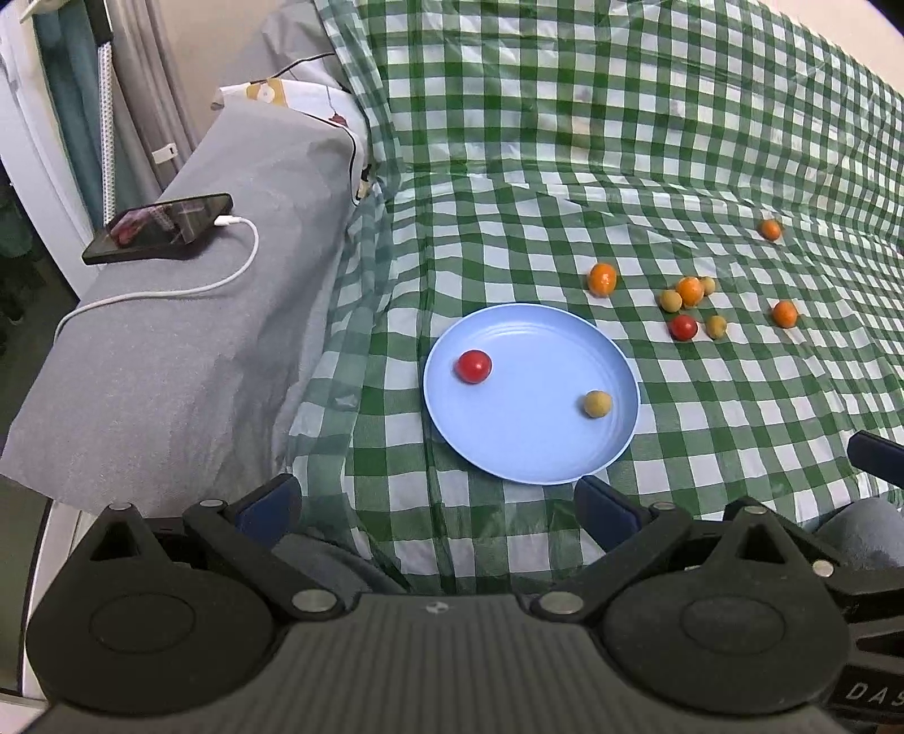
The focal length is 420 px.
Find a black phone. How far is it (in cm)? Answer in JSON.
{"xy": [164, 227], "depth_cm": 28.2}
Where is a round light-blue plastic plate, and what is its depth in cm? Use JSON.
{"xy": [522, 427], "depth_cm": 36.0}
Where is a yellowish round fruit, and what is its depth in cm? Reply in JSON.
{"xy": [598, 403], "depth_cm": 35.2}
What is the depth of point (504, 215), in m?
0.552
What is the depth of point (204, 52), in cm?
62.1
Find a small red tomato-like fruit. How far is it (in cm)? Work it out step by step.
Position in the image: (475, 365)
Endpoints: (461, 379), (486, 354)
Apparent size = sqrt((486 - 461)**2 + (379 - 354)**2) = 35 px
Physical size ~ 3.2 cm
Distance = focal length * physical size / apparent size = 420 * 3.2 / 35 = 38.4 cm
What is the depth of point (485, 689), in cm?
4.2
